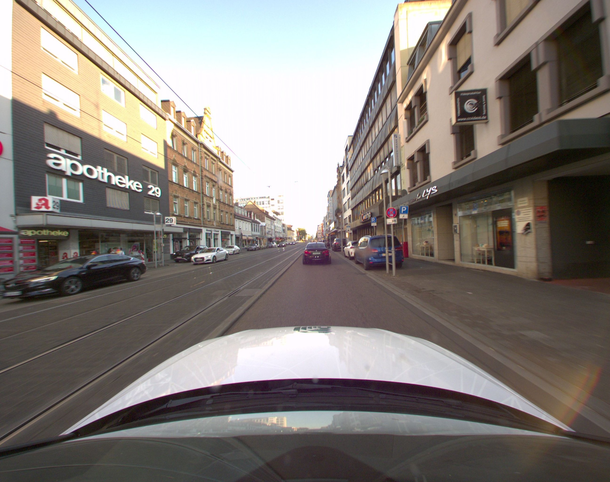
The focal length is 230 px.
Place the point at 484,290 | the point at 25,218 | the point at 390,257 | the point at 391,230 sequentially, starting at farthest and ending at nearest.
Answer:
1. the point at 391,230
2. the point at 25,218
3. the point at 390,257
4. the point at 484,290

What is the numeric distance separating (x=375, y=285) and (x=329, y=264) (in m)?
6.84

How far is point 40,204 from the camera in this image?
514 inches

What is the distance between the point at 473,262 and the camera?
9.56m

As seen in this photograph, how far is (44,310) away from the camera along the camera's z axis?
5.92 meters

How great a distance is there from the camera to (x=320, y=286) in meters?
7.79

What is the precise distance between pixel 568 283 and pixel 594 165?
3043 mm

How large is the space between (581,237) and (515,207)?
72.5 inches

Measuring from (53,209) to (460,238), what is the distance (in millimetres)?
22072

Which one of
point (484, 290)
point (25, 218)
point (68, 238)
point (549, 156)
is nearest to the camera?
point (549, 156)

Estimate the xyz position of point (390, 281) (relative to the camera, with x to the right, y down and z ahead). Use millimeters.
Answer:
(2918, 1480, 8234)

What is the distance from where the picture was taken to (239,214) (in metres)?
51.0

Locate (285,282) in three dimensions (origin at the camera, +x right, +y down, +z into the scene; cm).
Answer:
(-88, 160, 863)

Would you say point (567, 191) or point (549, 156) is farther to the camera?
point (567, 191)

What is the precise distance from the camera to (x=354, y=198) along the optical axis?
3726 centimetres

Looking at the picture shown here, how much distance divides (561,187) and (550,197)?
1.48ft

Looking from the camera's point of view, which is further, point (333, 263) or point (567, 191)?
point (333, 263)

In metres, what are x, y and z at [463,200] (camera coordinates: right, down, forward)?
(7.80, -1.98, 11.56)

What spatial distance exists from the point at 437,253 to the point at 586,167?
7.11 meters

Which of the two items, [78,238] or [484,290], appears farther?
[78,238]

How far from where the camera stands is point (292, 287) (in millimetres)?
7730

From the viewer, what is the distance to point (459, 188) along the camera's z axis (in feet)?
28.1

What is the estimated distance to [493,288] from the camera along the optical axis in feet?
20.3
